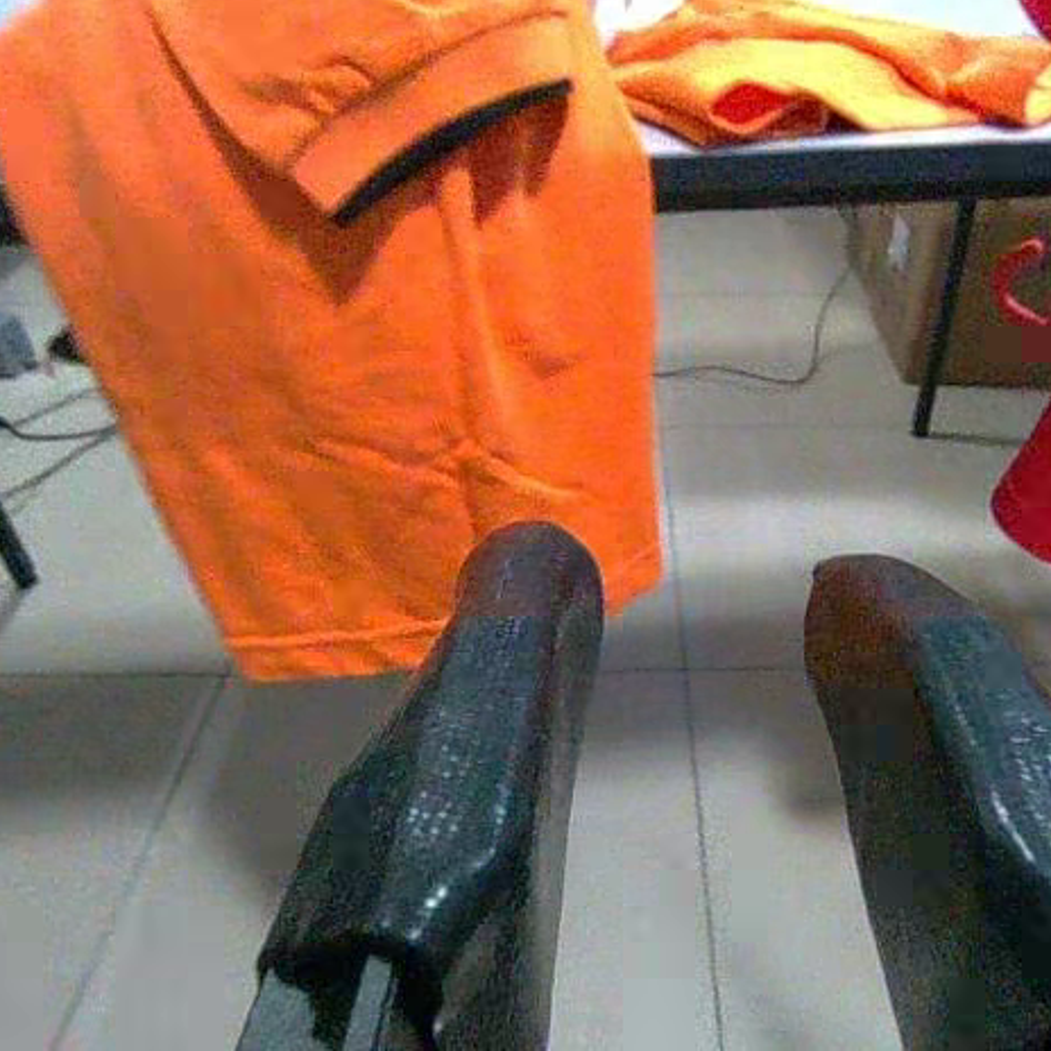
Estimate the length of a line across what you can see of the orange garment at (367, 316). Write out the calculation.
True size ≈ 22.0 cm
Endpoints: (73, 322), (651, 311)
Size in pixels = sqrt((651 - 73)^2 + (322 - 311)^2) = 578 px
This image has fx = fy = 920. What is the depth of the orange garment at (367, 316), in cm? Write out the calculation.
Distance from the camera = focal length * true size / size in pixels = 920 * 22.0 / 578 = 35.0 cm
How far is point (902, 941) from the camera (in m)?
0.076
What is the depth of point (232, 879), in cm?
86.8
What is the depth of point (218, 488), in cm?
37.2
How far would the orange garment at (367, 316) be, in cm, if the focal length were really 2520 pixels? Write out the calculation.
Distance from the camera = focal length * true size / size in pixels = 2520 * 22.0 / 578 = 95.9 cm
